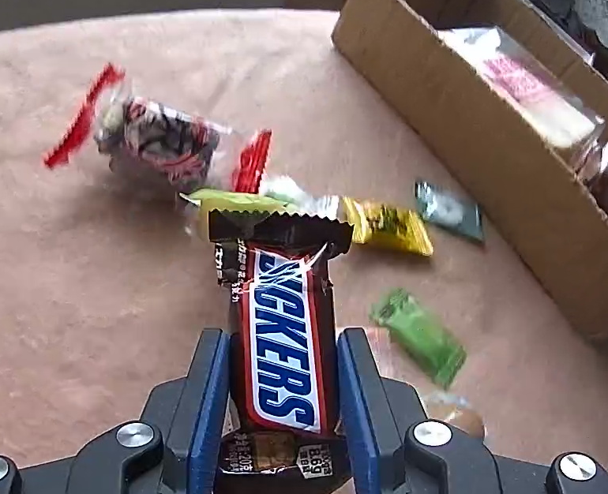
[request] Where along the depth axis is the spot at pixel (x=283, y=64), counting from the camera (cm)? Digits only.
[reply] 27.2
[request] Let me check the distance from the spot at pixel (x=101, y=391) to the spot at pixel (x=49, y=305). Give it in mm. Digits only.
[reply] 36
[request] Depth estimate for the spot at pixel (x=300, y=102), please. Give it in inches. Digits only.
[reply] 10.2
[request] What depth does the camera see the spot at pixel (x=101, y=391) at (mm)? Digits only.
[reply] 148
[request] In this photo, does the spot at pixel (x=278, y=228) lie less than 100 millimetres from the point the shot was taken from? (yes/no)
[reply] no
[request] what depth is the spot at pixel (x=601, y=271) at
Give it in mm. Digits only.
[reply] 215
